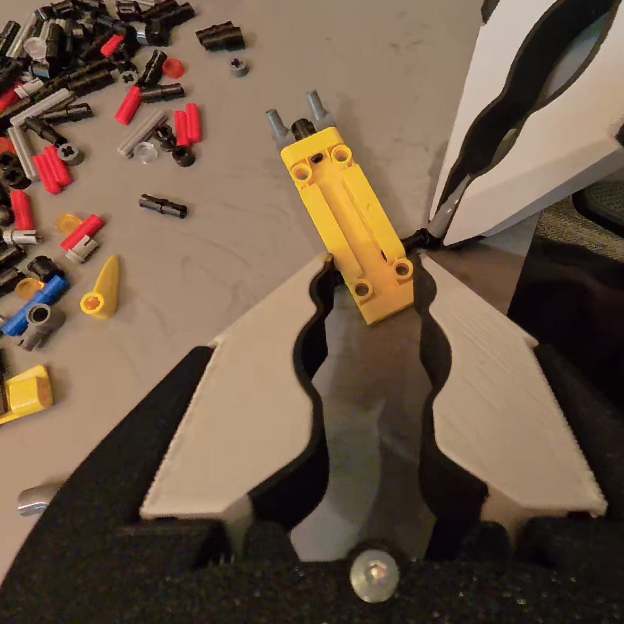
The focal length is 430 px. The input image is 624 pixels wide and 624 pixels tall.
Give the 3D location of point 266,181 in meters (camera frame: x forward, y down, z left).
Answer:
(0.171, -0.051, 0.015)

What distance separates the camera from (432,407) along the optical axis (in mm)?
78

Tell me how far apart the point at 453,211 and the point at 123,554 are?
0.125 metres

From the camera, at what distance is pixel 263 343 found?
0.098 meters

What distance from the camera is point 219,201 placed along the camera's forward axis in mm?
170

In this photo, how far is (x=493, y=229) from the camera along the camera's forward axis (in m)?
0.131

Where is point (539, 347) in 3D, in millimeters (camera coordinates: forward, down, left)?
(87, 8, -51)

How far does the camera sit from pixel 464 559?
0.055 m

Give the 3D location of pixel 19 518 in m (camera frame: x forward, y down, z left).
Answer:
(0.149, 0.062, 0.086)

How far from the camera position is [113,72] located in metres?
0.188

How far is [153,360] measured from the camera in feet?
0.516

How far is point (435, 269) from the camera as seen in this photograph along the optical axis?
0.118 m

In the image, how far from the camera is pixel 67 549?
6.5 centimetres
